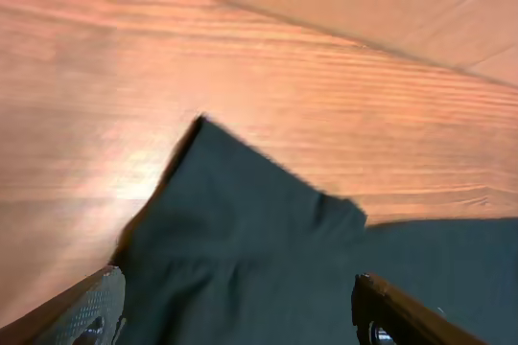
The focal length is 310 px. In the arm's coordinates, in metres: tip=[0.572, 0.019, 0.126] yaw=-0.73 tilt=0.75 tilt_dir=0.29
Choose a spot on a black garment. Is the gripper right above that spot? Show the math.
Black garment: pixel (245, 255)
Spot straight below the gripper: (154, 251)
Offset right in the image: about 0.069 m
Offset up in the image: about -0.004 m
Image right, in the arm's axes = (cos(yaw), sin(yaw)) = (cos(-0.73), sin(-0.73)) = (0.745, -0.667)
Image up, in the arm's axes = (-sin(yaw), cos(yaw)) = (0.667, 0.745)
Move = offset right * image right + offset up * image up = 0.069 * (0.745, -0.667) + (-0.004) * (0.667, 0.745) = (0.049, -0.049) m
Target = tip + move = (0.572, 0.019) + (0.049, -0.049) = (0.621, -0.030) m
Length of the move = sqrt(0.049^2 + (-0.049)^2) = 0.069 m
Lined up (within 0.02 m)? 0.069 >= 0.02, so no
